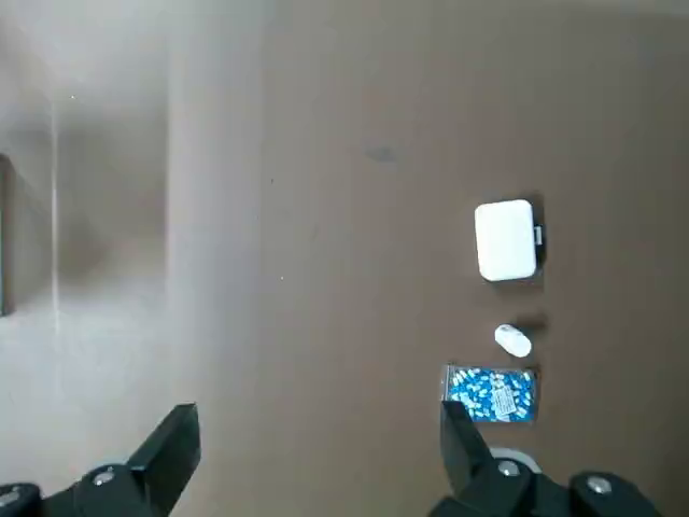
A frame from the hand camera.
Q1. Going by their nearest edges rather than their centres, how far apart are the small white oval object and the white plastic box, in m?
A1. 0.071 meters

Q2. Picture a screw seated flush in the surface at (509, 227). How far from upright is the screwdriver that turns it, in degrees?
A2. 8°

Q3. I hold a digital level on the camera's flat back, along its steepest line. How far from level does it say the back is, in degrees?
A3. 6°

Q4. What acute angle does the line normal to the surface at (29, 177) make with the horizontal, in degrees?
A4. 90°

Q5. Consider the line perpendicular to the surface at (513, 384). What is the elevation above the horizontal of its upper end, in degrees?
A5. 84°

